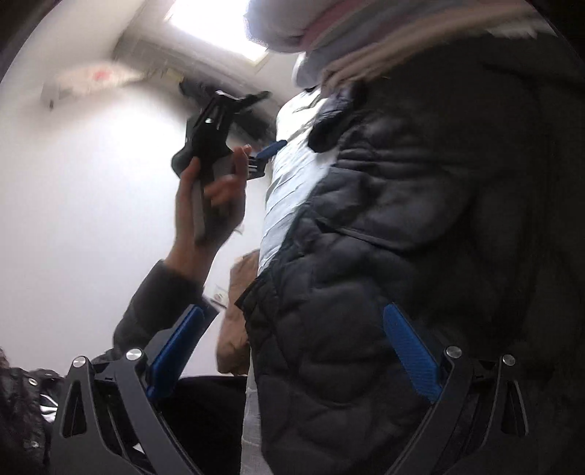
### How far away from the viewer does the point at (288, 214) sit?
approx. 0.426 m

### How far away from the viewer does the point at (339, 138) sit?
approx. 0.386 m

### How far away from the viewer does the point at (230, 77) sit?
approx. 1.643 m

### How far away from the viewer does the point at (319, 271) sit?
approx. 0.239 m

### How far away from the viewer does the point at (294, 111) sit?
approx. 0.954 m

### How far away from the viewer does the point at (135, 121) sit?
approx. 1.213 m

